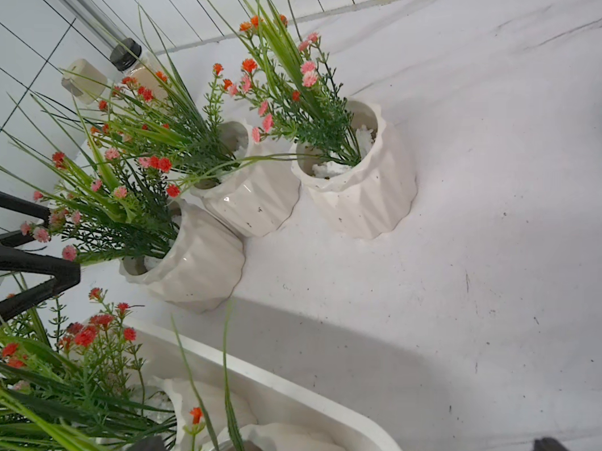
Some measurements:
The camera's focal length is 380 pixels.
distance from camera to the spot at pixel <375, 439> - 194 millimeters.
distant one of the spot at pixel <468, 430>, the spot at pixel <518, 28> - The spot at pixel <518, 28>.
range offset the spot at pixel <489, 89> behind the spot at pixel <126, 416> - 78 millimeters.
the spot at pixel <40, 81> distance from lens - 750 millimeters.
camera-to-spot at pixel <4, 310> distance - 266 millimeters.
